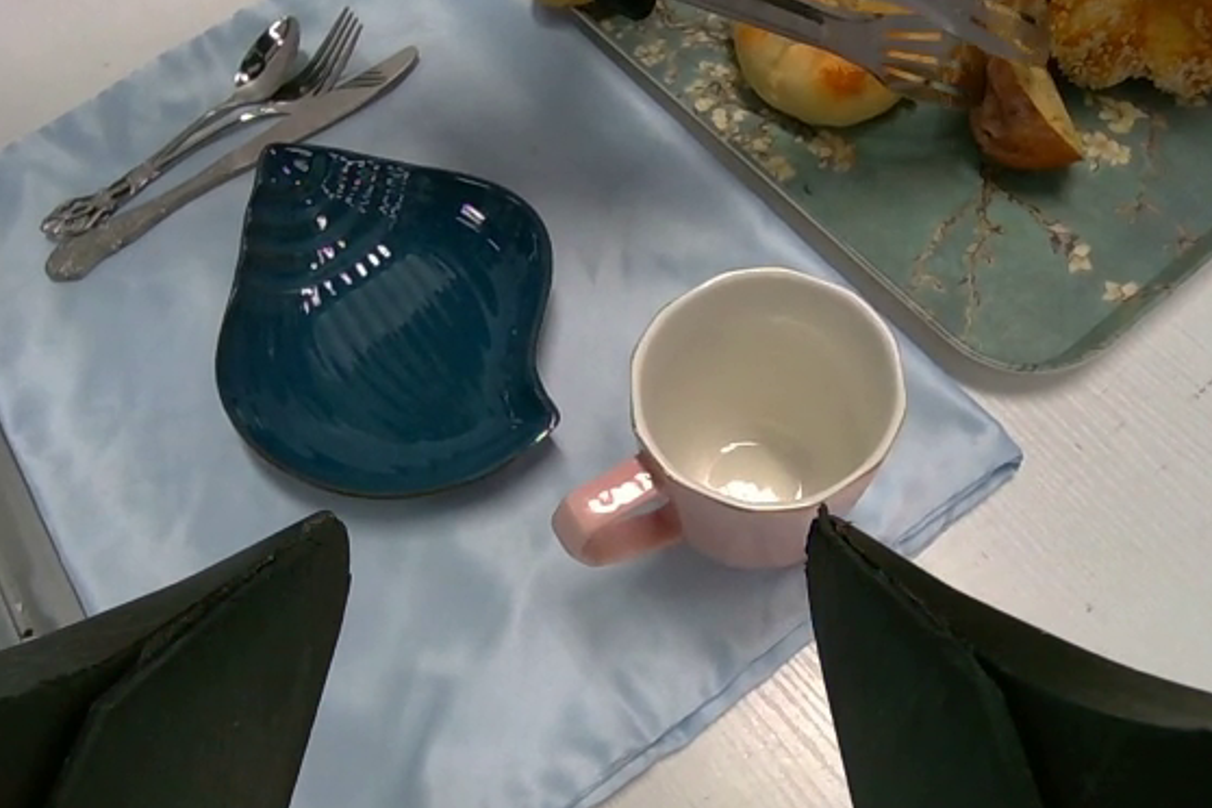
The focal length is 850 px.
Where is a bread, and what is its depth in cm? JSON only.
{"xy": [1021, 114], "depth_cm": 36.6}
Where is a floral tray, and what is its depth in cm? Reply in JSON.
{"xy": [1137, 209], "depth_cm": 38.9}
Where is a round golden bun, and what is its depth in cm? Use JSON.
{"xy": [819, 64], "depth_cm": 39.9}
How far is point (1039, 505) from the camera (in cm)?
34.6
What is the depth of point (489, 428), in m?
0.36
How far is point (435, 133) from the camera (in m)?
0.45
